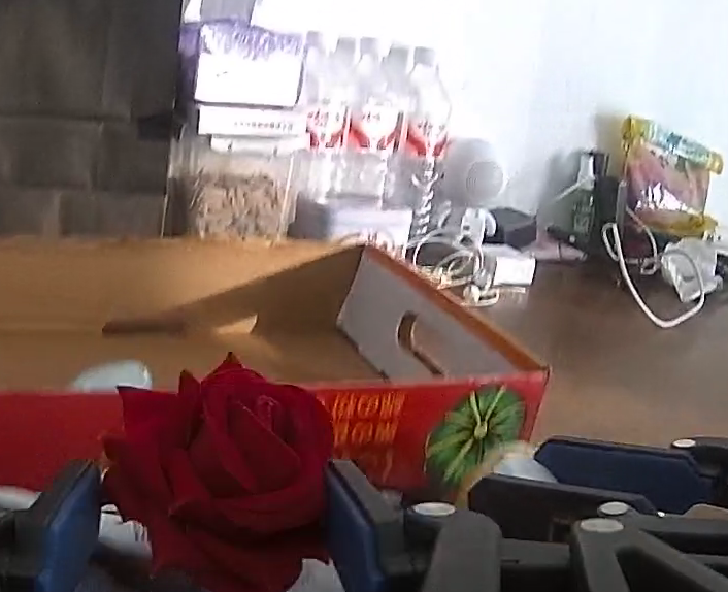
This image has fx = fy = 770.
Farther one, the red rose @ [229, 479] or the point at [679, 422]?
The point at [679, 422] is further.
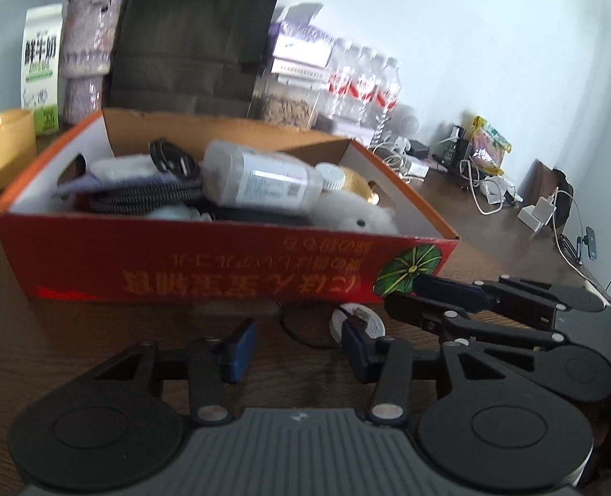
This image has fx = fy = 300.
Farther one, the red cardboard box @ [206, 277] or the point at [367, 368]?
The red cardboard box @ [206, 277] is further.
